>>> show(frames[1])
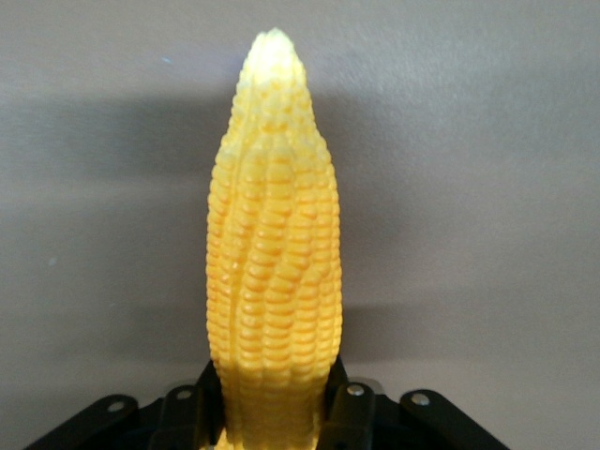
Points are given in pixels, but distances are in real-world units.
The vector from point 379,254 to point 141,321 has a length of 11 cm.
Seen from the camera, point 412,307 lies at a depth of 15 cm.
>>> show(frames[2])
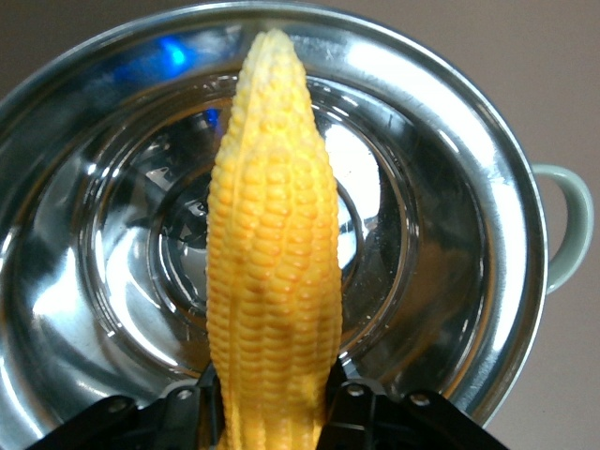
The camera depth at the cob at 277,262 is 11 cm.
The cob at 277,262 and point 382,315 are 13 cm apart.
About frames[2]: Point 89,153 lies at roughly 15 cm from the camera.
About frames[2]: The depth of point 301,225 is 11 cm.
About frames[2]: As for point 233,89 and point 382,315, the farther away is point 382,315.
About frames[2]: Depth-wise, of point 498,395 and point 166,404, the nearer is point 166,404.
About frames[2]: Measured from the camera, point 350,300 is 22 cm away.
